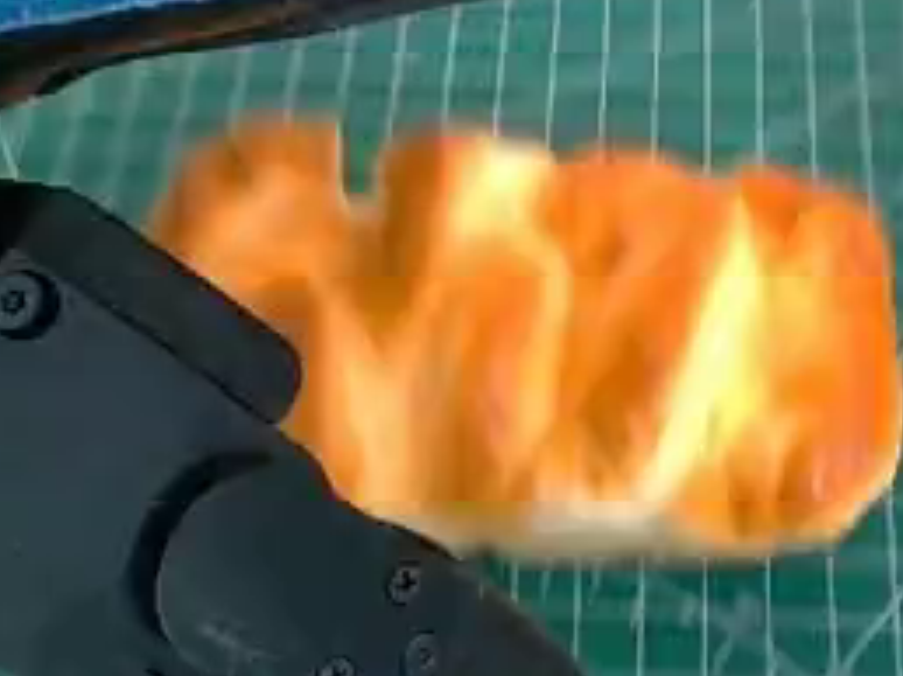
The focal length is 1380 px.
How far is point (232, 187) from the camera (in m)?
0.19
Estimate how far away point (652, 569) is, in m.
0.21
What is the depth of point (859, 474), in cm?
18.5
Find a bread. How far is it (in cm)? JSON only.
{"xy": [593, 355], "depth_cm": 18.1}
